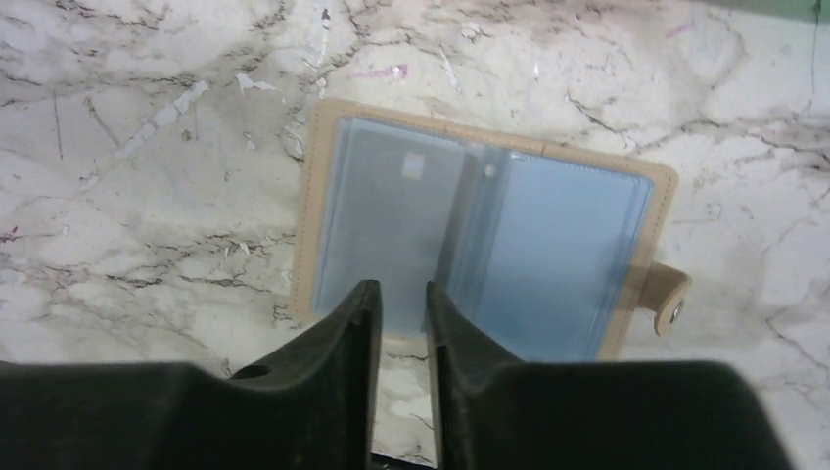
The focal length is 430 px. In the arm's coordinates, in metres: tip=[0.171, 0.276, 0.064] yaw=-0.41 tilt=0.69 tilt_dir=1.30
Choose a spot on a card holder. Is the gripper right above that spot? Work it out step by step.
Card holder: at (508, 215)
Going straight down, the gripper lands at: (418, 257)
Error right in the image ≈ 0.040 m
Error up in the image ≈ 0.020 m
Image right, in the arm's axes = (cos(yaw), sin(yaw)) = (cos(-0.41), sin(-0.41)) = (0.917, -0.399)
Image up, in the arm's axes = (-sin(yaw), cos(yaw)) = (0.399, 0.917)
Move = error right × image right + error up × image up = 0.040 × (0.917, -0.399) + 0.020 × (0.399, 0.917) = (0.045, 0.002) m
New position = tip + move = (0.171, 0.276) + (0.045, 0.002) = (0.216, 0.278) m
Length of the move = √(0.045² + 0.002²) = 0.045 m
Lined up (within 0.02 m)? 0.045 ≥ 0.02, so no
